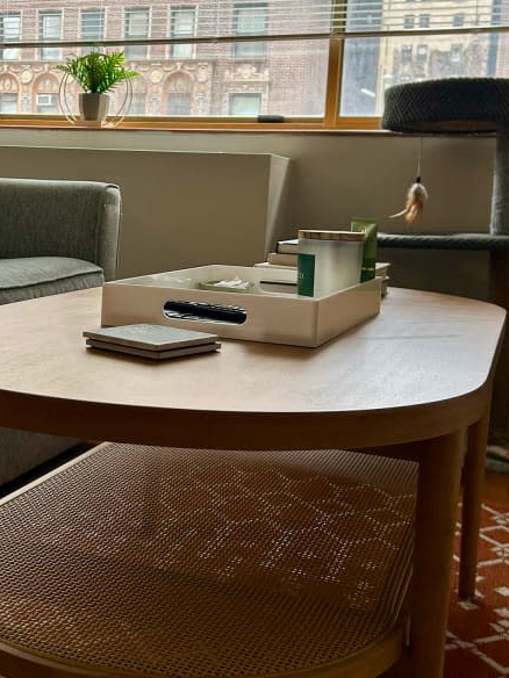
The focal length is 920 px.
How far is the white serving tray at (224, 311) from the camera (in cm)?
123.3
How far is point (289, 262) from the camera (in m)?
1.79
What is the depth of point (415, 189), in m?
2.63
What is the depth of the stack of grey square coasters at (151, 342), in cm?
108.2
